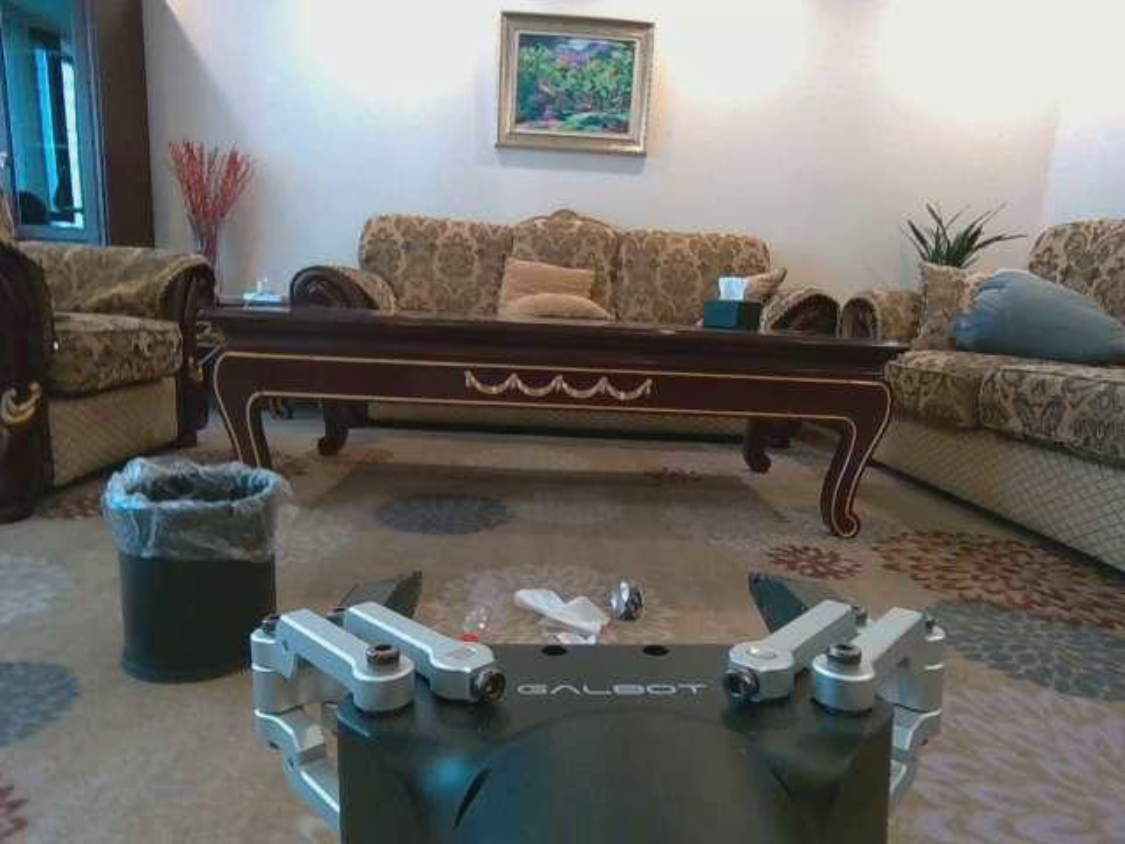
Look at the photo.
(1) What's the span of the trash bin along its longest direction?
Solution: 32.4 cm
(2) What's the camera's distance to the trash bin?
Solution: 95.5 cm
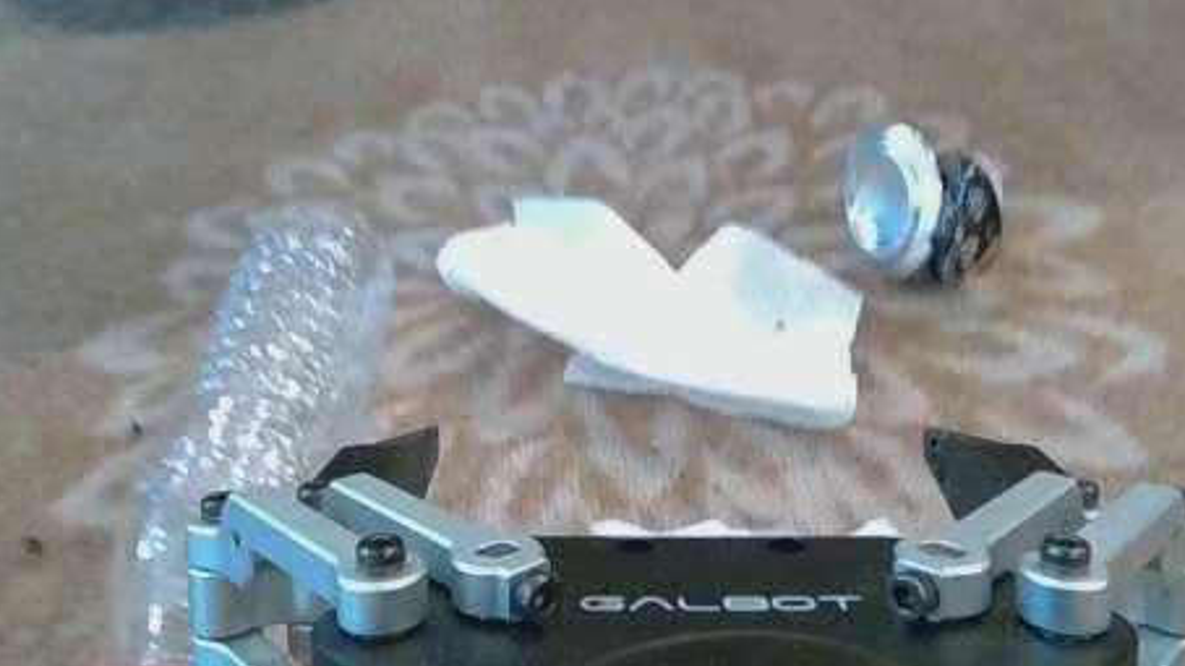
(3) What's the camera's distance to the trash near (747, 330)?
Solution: 40.3 cm
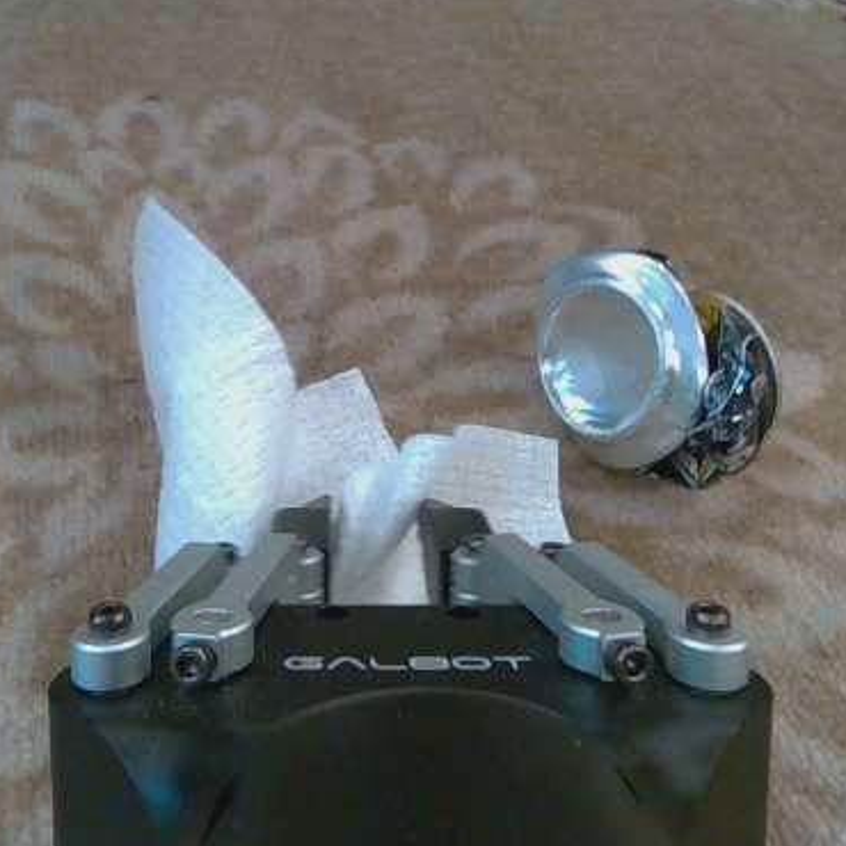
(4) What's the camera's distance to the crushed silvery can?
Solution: 25.1 cm
